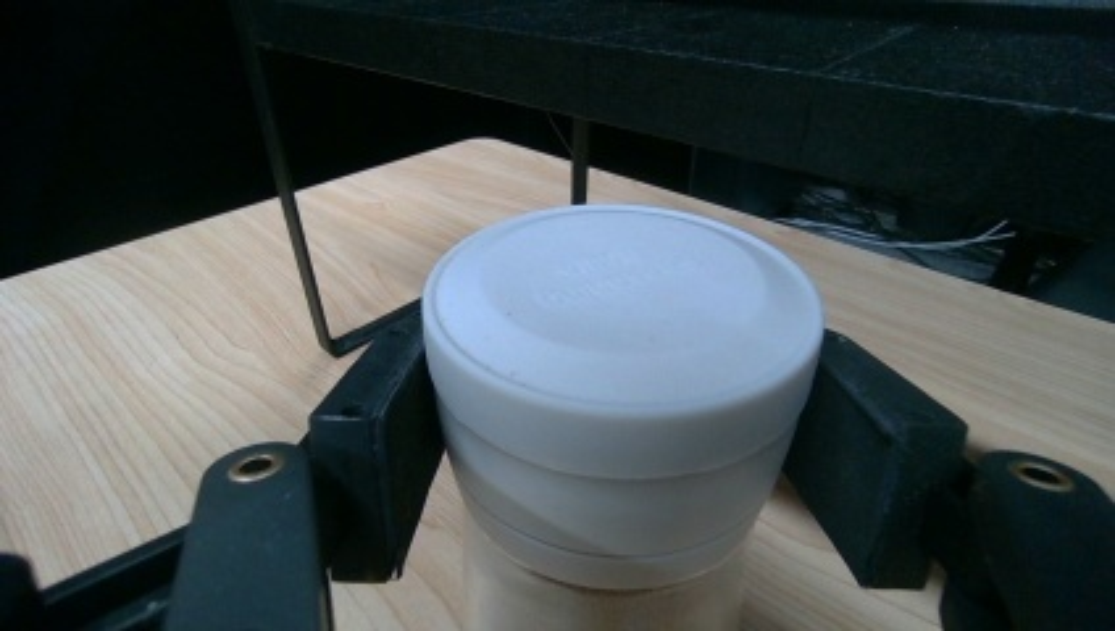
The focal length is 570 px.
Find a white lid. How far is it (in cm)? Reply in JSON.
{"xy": [624, 322], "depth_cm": 7.6}
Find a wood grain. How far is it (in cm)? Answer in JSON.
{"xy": [164, 364], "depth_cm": 30.0}
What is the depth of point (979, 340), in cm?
30.7
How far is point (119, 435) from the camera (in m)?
0.26
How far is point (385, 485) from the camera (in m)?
0.07
